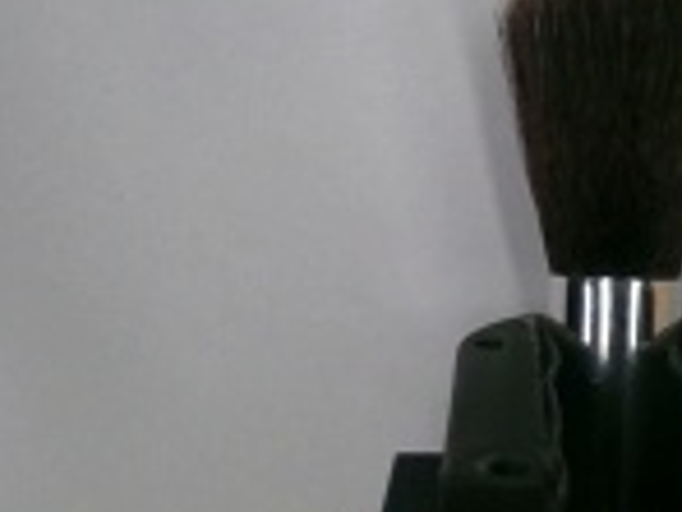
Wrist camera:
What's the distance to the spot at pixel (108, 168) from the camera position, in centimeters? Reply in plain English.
The z-distance from the camera to the spot at pixel (108, 168) is 12 centimeters.

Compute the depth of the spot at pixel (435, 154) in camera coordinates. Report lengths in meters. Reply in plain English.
Looking through the camera, the spot at pixel (435, 154) is about 0.11 meters away.

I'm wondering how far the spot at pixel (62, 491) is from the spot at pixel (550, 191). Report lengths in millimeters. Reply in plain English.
The estimated distance from the spot at pixel (62, 491) to the spot at pixel (550, 191) is 66 millimeters.

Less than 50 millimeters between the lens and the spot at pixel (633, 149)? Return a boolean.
False

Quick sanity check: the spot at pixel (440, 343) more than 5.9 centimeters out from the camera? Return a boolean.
True

